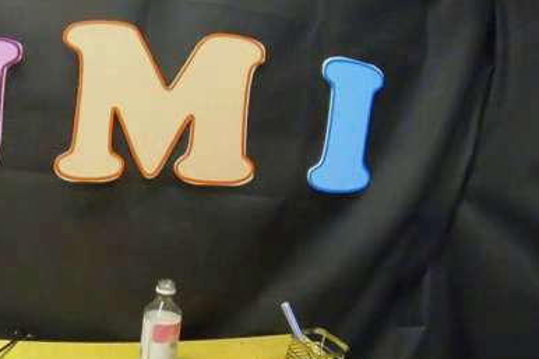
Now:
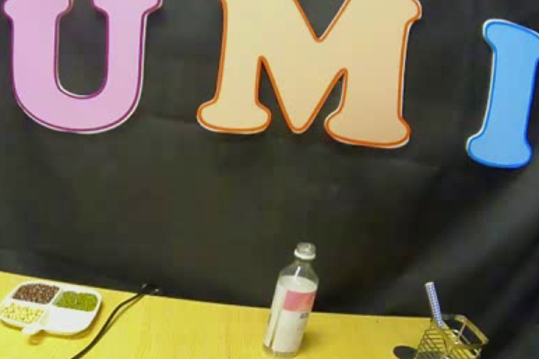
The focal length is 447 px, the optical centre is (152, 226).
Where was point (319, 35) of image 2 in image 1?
[168, 84]
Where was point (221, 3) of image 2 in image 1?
[77, 56]
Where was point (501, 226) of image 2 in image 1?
[347, 245]
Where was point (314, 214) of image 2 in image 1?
[169, 251]
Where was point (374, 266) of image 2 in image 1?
[231, 293]
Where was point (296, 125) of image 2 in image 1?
[148, 170]
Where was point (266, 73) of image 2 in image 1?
[118, 123]
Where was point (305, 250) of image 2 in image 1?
[165, 286]
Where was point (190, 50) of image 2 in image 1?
[47, 103]
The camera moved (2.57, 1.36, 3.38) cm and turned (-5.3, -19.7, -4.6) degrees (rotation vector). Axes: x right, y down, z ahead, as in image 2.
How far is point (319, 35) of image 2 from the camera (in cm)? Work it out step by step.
Match in image 1: (168, 84)
Lens distortion: too large to triangulate
Depth by eye ≈ 60.6 cm
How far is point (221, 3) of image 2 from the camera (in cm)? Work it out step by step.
Match in image 1: (77, 56)
Lens distortion: too large to triangulate
Depth by eye ≈ 62.2 cm
